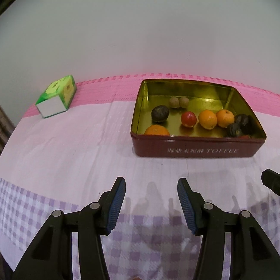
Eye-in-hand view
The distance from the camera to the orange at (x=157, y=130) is 19.9 cm.
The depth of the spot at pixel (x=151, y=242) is 12.8 cm.
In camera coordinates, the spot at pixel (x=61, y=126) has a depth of 28.7 cm.
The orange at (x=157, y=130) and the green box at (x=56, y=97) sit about 28.6 cm from each other.
